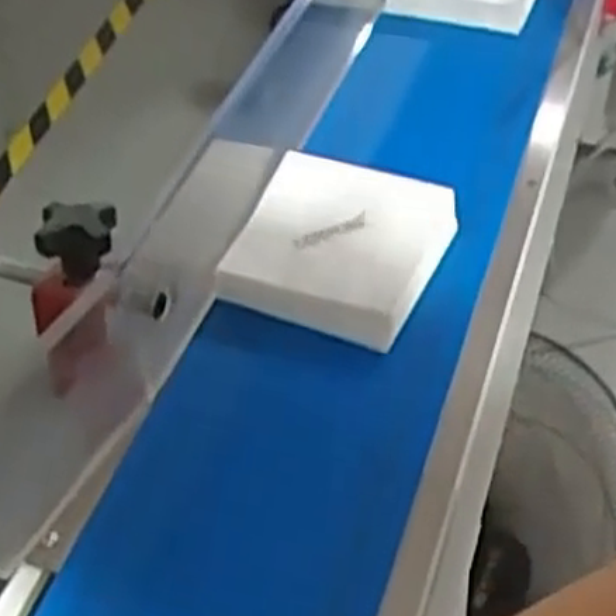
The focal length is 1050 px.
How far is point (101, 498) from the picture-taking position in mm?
566

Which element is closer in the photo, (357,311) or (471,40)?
(357,311)

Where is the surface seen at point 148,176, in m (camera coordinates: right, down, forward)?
(-0.309, -0.255, 2.035)

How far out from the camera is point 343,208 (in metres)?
0.654

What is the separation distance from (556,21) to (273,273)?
482 millimetres

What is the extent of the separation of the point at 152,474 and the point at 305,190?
0.196 m

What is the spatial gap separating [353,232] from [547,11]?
16.18 inches

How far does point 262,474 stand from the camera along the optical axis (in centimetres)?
61.0

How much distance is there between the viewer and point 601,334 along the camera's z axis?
164.8cm

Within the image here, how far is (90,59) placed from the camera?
2.455 metres

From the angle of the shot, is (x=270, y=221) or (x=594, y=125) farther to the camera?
(x=594, y=125)

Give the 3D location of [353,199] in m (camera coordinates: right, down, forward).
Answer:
(0.029, -0.068, 0.654)

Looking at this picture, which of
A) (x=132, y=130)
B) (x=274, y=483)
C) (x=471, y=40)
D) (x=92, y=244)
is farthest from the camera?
(x=132, y=130)

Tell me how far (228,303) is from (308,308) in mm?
54

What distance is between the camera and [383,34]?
86.7cm

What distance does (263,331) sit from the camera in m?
0.634

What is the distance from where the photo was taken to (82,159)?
2.050 metres

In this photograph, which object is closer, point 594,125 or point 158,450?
point 158,450

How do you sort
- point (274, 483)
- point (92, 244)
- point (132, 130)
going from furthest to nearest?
point (132, 130), point (274, 483), point (92, 244)

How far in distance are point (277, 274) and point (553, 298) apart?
1.111 meters

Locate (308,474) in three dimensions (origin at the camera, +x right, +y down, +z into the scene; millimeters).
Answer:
(1, 97, 619)

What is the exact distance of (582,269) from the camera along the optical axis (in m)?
1.714

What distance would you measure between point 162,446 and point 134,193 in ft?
4.905
